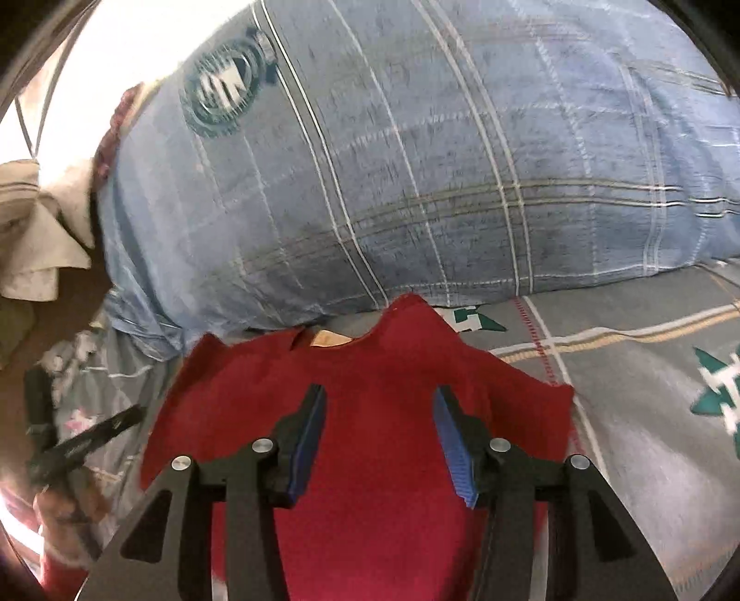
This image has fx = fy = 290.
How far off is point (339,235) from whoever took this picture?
Its depth is about 11.2 in.
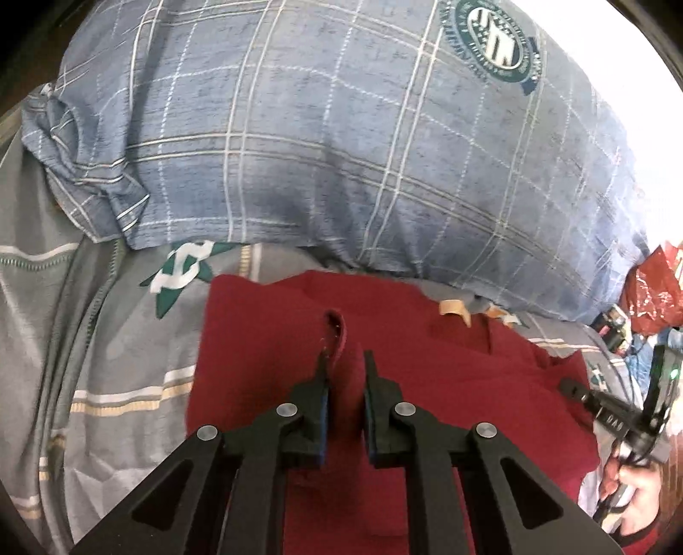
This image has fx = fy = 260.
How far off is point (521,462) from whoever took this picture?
Its depth is about 1.9 in.
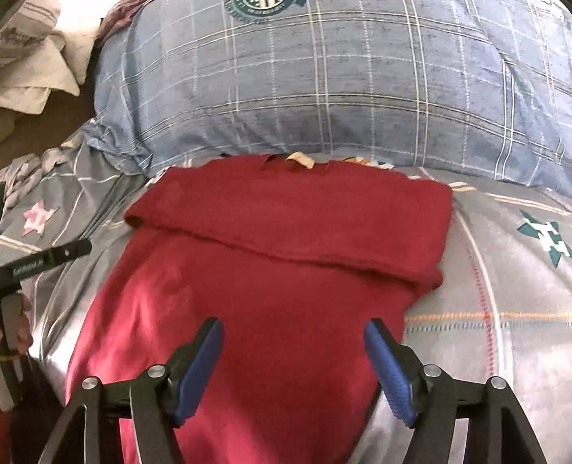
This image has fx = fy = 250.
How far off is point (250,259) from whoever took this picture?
Its depth is about 8.9 in.
